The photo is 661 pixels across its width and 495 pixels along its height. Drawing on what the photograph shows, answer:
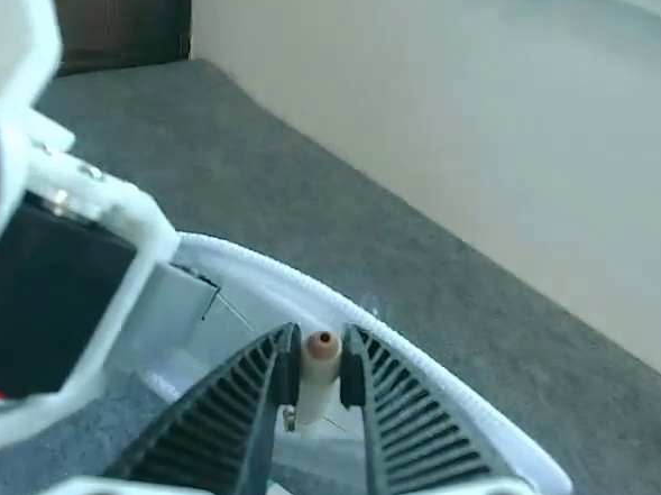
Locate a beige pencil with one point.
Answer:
(320,364)

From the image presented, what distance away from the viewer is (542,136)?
15.87 inches

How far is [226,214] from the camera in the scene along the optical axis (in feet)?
1.545

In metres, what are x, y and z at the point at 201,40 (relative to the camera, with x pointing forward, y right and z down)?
(0.658, -0.166, -0.266)

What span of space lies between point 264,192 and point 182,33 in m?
0.305

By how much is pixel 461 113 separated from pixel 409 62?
2.73 inches

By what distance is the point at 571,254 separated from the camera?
42.8 centimetres

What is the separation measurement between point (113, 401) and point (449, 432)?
0.898 feet

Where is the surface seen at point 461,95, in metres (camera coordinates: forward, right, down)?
(0.437, 0.115, -0.132)

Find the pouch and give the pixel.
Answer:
(374, 318)

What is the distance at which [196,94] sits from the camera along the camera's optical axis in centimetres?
64.6

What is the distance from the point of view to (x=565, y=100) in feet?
1.246

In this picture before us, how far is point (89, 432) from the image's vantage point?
294 millimetres

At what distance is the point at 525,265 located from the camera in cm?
46.4

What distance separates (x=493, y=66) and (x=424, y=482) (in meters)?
0.394

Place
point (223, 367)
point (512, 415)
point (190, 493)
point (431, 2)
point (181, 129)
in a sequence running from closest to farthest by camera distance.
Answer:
point (190, 493) → point (223, 367) → point (512, 415) → point (431, 2) → point (181, 129)

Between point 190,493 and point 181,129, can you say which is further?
point 181,129

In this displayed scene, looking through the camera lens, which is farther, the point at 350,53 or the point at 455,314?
the point at 350,53

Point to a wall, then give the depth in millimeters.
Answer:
(483, 140), 442 millimeters

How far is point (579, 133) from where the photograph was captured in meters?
0.383
